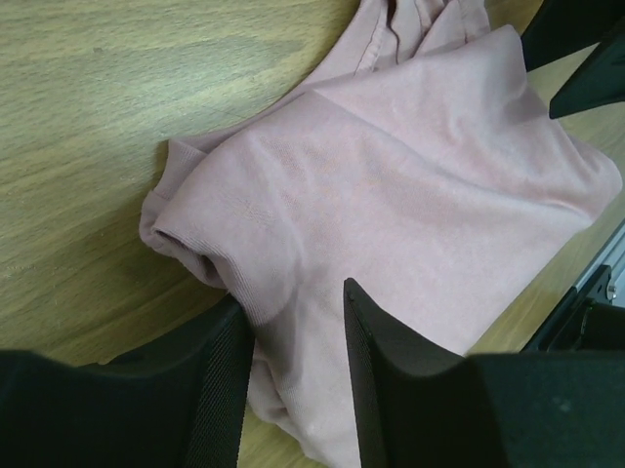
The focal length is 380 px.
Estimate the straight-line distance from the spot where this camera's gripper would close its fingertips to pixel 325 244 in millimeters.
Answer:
32

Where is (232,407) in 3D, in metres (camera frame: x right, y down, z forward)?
(-0.022, 0.044, 0.100)

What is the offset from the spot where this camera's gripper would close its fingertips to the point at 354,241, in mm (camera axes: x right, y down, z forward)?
(25, -17, 33)

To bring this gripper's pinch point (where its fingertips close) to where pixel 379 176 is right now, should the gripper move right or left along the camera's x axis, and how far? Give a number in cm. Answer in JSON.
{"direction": "right", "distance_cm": 3.8}

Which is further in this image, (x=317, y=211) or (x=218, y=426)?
(x=317, y=211)

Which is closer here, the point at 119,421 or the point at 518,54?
the point at 119,421

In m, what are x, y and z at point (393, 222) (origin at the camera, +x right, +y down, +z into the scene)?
(0.039, -0.008, 0.194)

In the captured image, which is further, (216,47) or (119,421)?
(216,47)

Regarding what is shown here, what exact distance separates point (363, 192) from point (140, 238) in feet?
0.331

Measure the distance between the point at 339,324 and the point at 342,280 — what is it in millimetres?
20

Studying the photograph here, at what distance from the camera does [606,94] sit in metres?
0.214

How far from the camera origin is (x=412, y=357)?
0.074 metres

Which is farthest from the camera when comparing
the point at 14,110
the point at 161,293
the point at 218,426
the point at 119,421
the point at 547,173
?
the point at 547,173

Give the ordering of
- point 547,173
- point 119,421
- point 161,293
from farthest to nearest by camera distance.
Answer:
point 547,173, point 161,293, point 119,421

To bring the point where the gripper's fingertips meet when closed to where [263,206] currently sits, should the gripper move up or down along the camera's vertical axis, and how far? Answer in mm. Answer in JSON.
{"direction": "up", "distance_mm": 31}

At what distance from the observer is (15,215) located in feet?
0.417

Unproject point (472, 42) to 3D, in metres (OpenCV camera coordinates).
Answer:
(0.098, -0.122, 0.235)

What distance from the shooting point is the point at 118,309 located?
150 mm

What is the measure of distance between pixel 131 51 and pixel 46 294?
0.095 m

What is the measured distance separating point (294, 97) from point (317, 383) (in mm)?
134

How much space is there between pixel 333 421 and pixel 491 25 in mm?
298

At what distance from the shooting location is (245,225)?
14.2cm

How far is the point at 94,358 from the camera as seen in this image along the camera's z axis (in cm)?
14.6

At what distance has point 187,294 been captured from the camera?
0.166 meters

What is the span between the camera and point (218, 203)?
137mm

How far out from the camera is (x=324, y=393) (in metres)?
0.168

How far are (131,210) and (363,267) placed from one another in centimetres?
10.6
